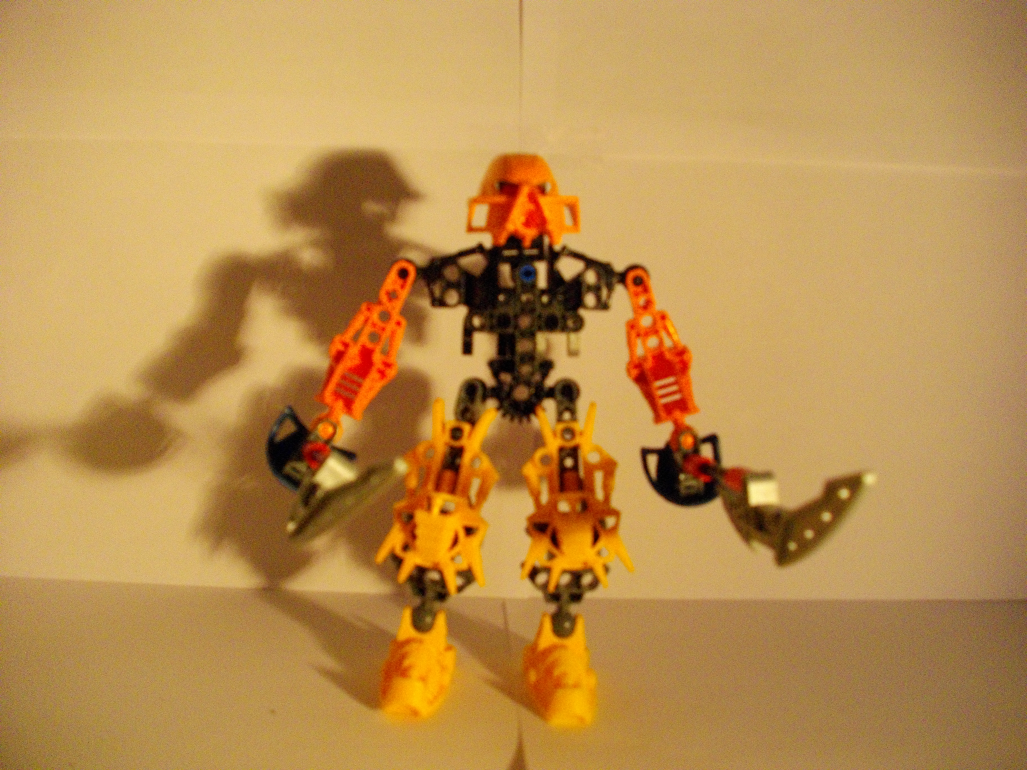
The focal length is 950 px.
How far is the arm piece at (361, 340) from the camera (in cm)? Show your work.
Endpoints: (408, 260), (322, 437)
Actual size ≈ 6.6 cm
Apparent size = √((408 − 322)² + (437 − 260)²) = 197 px
Distance = focal length × actual size / apparent size = 950 × 6.6 / 197 = 31.8 cm
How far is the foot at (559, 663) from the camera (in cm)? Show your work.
Endpoints: (547, 613), (562, 727)
Actual size ≈ 3.8 cm
Apparent size = √((562 − 547)² + (727 − 613)²) = 115 px
Distance = focal length × actual size / apparent size = 950 × 3.8 / 115 = 31.4 cm
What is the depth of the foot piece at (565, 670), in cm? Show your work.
Endpoints: (578, 614), (577, 727)
Actual size ≈ 3.7 cm
Apparent size = √((578 − 577)² + (727 − 614)²) = 113 px
Distance = focal length × actual size / apparent size = 950 × 3.7 / 113 = 31.1 cm
